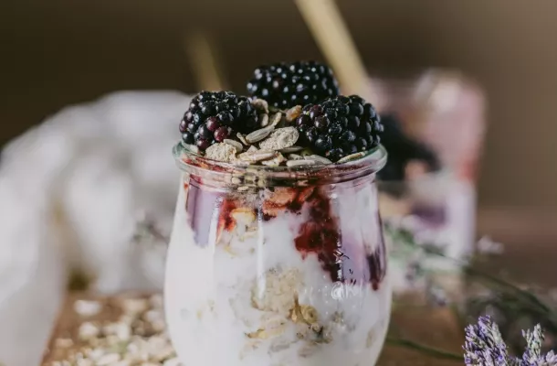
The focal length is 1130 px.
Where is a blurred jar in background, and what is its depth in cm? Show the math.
Position in the image: (430, 174)
Endpoints: (428, 285), (432, 69)
Size in the image = sqrt((432 - 428)**2 + (285 - 69)**2) = 216 px
Actual size ~ 10.0 cm
Distance = focal length * actual size / size in the image = 1130 * 10.0 / 216 = 52.3 cm
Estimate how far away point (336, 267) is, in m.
0.326
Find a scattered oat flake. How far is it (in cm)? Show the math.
Position in the image: (280, 139)
Endpoints: (259, 146), (298, 133)
Size in the image = sqrt((298 - 259)**2 + (146 - 133)**2) = 41 px
Actual size ~ 1.2 cm
Distance = focal length * actual size / size in the image = 1130 * 1.2 / 41 = 33.1 cm
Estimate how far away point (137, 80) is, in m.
0.711
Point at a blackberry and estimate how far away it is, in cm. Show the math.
Position in the image: (293, 83)
Endpoints: (247, 85), (337, 82)
Size in the image = sqrt((337 - 247)**2 + (85 - 82)**2) = 90 px
Actual size ~ 2.7 cm
Distance = focal length * actual size / size in the image = 1130 * 2.7 / 90 = 33.9 cm
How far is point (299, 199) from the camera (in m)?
0.320
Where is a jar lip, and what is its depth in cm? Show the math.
Position in the image: (282, 171)
Endpoints: (176, 164), (383, 166)
Size in the image = sqrt((383 - 176)**2 + (166 - 164)**2) = 207 px
Actual size ~ 5.9 cm
Distance = focal length * actual size / size in the image = 1130 * 5.9 / 207 = 32.2 cm
